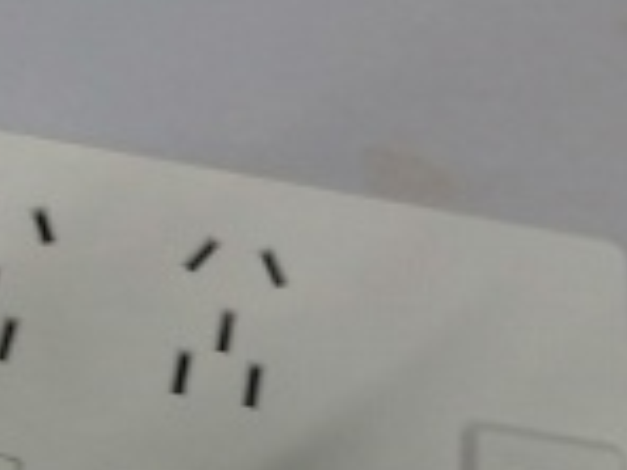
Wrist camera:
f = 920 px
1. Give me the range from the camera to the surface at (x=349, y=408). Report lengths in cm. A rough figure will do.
The camera is 16 cm from the surface at (x=349, y=408).
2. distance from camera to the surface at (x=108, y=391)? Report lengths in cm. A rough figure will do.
It's 16 cm away.
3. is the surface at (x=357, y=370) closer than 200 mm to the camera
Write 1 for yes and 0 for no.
1
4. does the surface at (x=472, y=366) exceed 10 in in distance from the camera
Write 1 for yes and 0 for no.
0
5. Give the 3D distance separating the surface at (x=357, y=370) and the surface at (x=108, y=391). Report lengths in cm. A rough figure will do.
It's about 4 cm.
